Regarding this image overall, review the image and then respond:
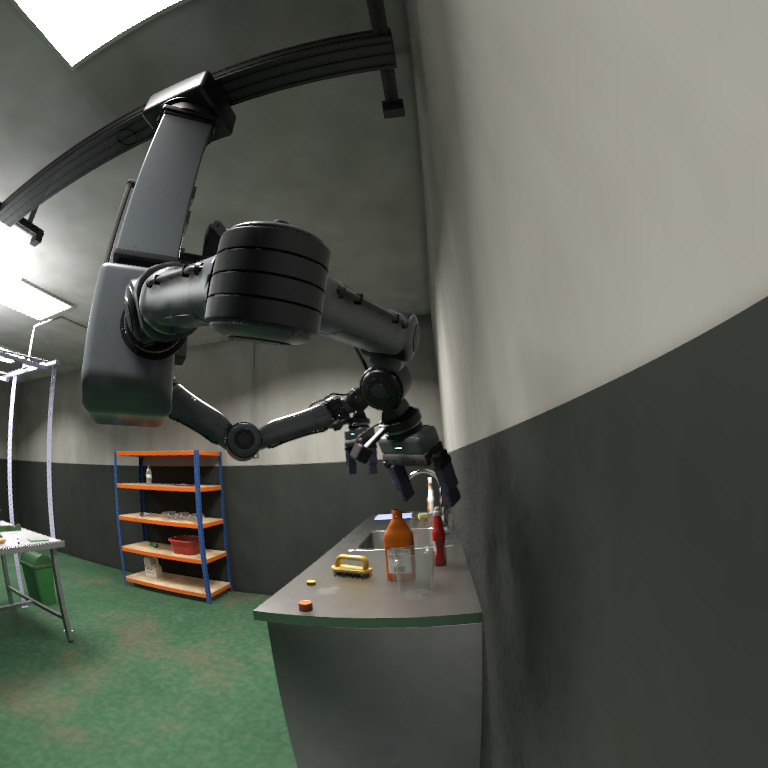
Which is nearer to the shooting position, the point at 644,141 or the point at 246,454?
the point at 644,141

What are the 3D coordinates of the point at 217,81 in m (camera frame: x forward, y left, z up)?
(0.787, 0.497, 0.903)

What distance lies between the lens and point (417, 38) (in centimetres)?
74.0

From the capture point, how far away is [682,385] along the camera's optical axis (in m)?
0.11

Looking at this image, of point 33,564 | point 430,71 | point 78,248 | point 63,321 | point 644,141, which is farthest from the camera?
point 63,321

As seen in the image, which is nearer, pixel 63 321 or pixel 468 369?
pixel 468 369

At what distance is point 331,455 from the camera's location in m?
3.46

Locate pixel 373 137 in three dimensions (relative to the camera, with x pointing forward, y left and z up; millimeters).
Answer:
(1436, 47, 1106)

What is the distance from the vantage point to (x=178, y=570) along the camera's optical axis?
3.41m

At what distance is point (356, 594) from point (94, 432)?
15.522 feet

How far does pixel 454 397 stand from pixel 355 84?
132.5 centimetres

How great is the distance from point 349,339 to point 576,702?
16.30 inches

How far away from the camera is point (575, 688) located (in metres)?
0.19

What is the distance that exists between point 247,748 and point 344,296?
191.2 centimetres

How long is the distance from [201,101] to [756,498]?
4.082 ft

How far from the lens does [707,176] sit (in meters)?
0.08

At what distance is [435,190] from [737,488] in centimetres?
126.2

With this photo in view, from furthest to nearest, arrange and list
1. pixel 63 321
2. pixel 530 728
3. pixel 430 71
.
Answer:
1. pixel 63 321
2. pixel 430 71
3. pixel 530 728

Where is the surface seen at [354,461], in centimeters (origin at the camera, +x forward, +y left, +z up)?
(113.2, 9.0, -23.7)

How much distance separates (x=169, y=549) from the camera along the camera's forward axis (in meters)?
3.25

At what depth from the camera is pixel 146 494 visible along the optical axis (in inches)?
143.17

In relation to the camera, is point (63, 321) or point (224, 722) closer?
point (224, 722)

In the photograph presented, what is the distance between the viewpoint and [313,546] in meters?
3.30
